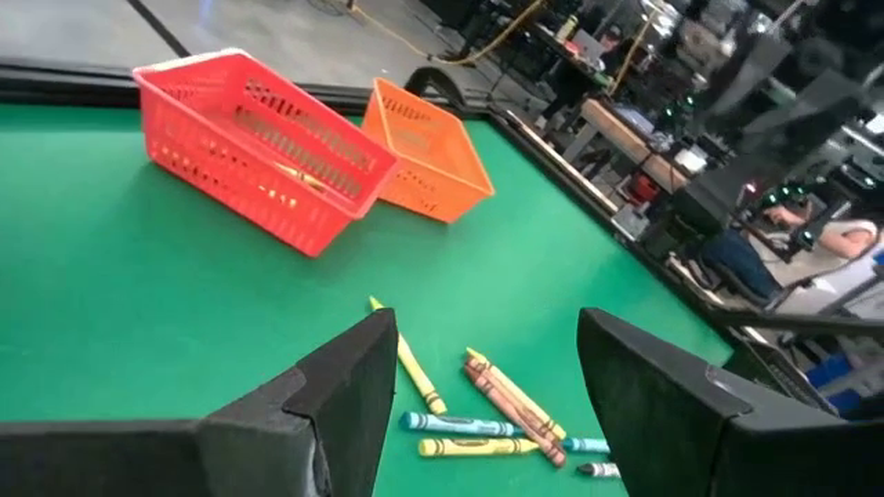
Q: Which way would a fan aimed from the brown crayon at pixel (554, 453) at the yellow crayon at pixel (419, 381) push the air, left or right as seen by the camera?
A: left
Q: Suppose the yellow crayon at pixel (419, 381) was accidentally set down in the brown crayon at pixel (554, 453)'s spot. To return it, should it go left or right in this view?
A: left
